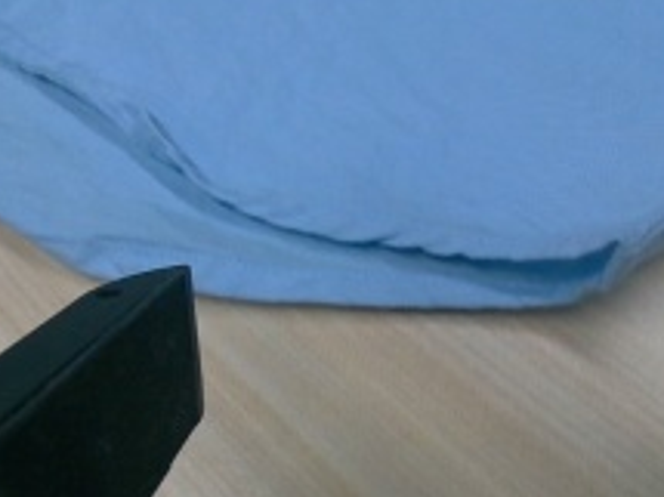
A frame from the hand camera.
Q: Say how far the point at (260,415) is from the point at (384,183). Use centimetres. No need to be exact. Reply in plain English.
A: approx 5 centimeters
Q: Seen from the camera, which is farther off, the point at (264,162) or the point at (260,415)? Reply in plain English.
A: The point at (264,162) sits farther back.
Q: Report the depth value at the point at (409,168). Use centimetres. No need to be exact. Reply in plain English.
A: 15 centimeters.
